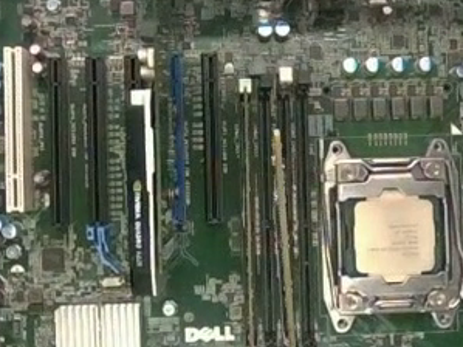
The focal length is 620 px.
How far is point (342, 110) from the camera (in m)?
0.33
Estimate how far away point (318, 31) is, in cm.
33.6
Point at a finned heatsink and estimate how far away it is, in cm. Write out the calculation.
Location: (99, 343)
Opposite edges: (56, 346), (141, 343)
Size in pixels = sqrt((141 - 56)^2 + (346 - 343)^2) = 85 px
Actual size ≈ 4.4 cm
Distance = focal length * actual size / size in pixels = 620 * 4.4 / 85 = 32.1 cm
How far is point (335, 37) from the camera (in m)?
0.34
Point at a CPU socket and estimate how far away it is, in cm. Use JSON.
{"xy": [397, 234], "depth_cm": 32.7}
